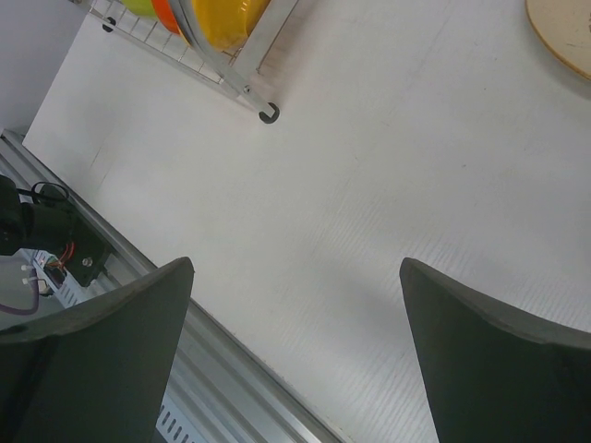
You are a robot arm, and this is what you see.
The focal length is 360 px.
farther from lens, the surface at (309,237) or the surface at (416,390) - The surface at (309,237).
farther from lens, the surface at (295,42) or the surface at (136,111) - The surface at (136,111).
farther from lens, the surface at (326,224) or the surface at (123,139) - The surface at (123,139).
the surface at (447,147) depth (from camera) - 32.5 centimeters.
